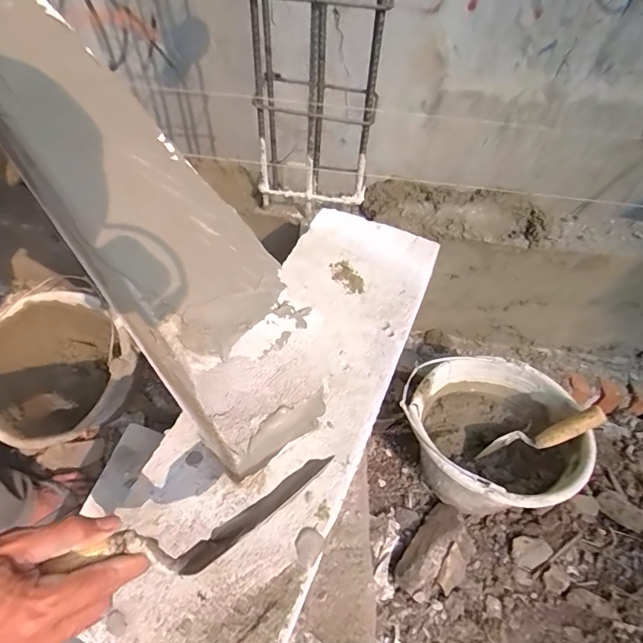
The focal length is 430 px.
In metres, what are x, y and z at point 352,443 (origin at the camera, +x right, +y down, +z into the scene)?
(0.032, 0.128, 0.452)

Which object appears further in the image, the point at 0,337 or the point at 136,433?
the point at 0,337

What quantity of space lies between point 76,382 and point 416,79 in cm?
114.2

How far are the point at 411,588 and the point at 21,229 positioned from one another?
3.212 feet

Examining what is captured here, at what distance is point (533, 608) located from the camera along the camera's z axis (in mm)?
708

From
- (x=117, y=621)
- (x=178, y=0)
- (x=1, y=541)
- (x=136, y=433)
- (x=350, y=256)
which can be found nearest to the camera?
(x=1, y=541)

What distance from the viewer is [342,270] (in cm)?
58.5

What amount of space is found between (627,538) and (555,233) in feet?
1.798

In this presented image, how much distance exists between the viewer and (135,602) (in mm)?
371

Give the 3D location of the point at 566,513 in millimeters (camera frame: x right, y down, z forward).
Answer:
(444, 348, 784)

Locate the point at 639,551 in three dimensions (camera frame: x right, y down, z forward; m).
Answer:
(0.540, 0.391, 0.738)

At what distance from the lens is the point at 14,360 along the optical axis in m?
0.860

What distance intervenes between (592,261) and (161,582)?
0.811m

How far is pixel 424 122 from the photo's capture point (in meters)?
1.398

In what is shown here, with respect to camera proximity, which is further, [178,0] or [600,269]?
[178,0]

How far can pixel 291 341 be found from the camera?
297 millimetres

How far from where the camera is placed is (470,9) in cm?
100.7

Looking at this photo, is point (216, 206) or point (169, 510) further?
point (169, 510)

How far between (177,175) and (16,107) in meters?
0.138

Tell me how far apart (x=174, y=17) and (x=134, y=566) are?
1301mm

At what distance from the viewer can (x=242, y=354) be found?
0.935 ft

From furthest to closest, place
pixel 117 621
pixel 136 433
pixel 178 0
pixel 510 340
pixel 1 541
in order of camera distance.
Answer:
pixel 178 0 > pixel 510 340 > pixel 136 433 > pixel 117 621 > pixel 1 541

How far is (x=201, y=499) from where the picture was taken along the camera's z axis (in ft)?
1.376
